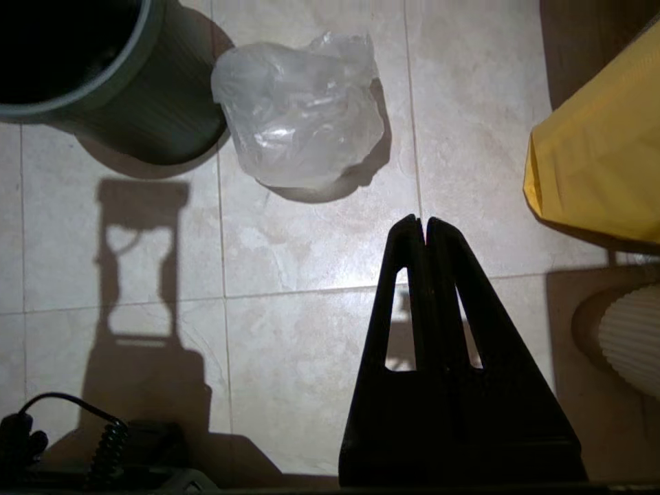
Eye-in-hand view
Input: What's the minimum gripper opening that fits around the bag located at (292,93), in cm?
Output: 17.3
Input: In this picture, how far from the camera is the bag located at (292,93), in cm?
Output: 47.6
